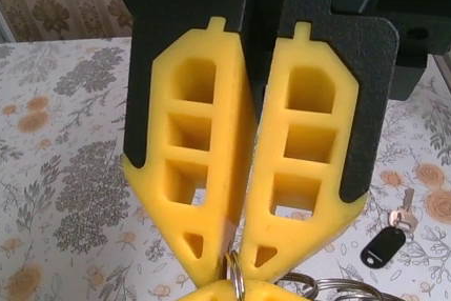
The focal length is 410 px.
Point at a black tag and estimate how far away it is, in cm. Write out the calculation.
Location: (382, 248)
Edges: (374, 239), (393, 256)
Apparent span = √((393 − 374)² + (256 − 239)²) = 25 px
True span ≈ 2.1 cm
Depth = focal length × true span / apparent span = 410 × 2.1 / 25 = 34.4 cm
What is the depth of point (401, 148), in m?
0.441
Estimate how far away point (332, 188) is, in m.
0.091
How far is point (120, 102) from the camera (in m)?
0.550
